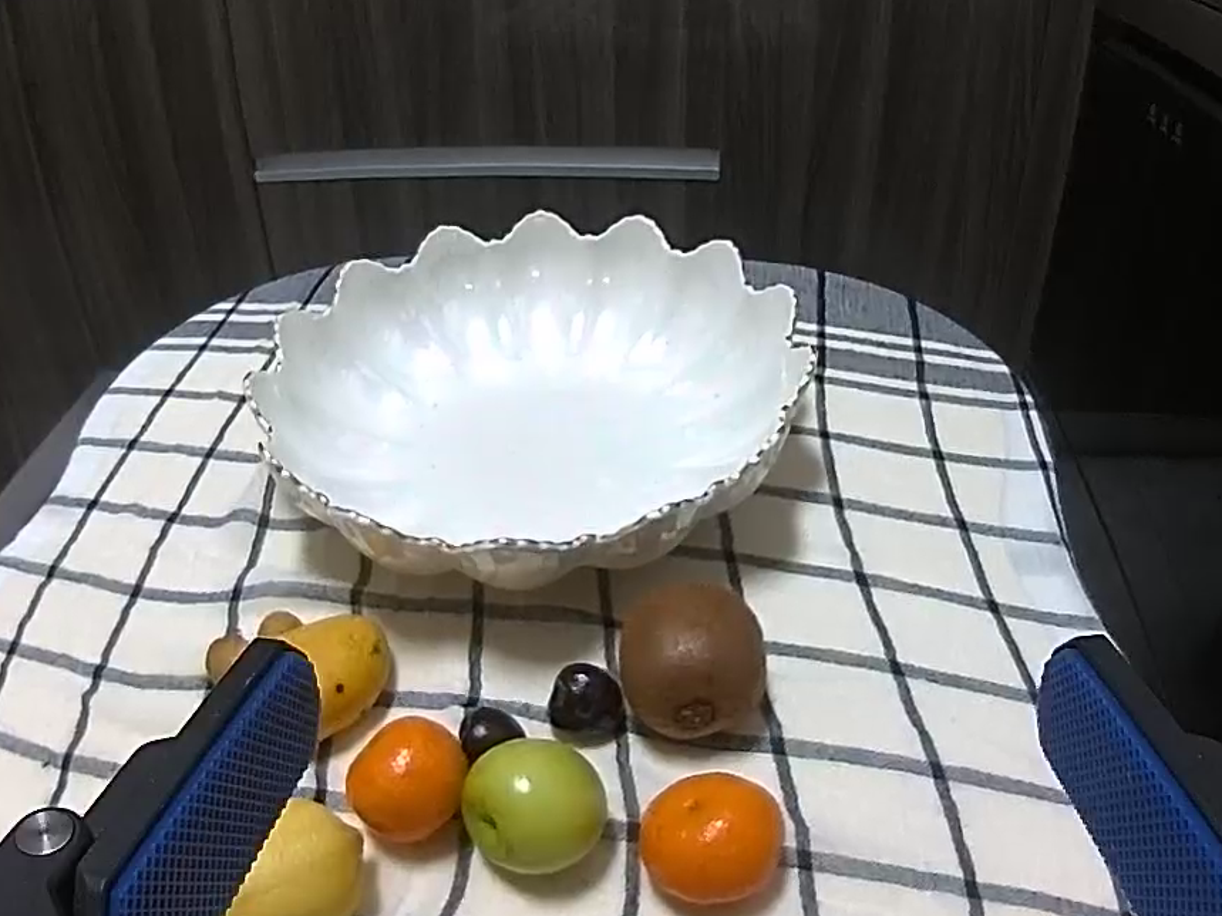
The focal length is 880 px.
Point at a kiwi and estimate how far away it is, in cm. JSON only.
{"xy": [692, 657], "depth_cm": 30.3}
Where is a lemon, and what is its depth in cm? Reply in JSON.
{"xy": [296, 895], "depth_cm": 21.8}
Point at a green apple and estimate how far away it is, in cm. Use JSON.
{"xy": [534, 805], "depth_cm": 25.5}
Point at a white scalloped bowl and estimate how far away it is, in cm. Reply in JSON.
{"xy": [541, 401], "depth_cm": 49.1}
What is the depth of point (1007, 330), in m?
1.07
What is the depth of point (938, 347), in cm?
55.0
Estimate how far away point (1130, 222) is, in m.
0.75
